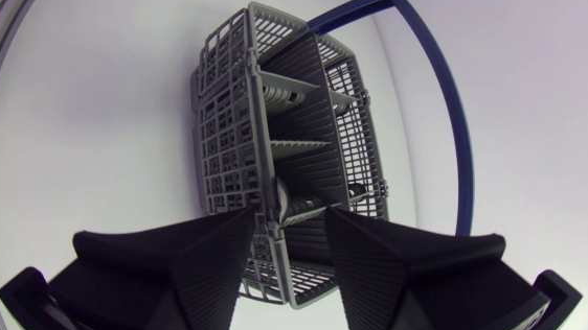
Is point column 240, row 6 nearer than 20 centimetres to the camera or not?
No.
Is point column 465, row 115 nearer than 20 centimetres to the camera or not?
Yes.
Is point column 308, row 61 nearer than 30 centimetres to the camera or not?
Yes.
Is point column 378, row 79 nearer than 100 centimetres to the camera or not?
Yes.
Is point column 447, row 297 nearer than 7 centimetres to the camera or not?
Yes.
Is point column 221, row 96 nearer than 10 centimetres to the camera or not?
No.
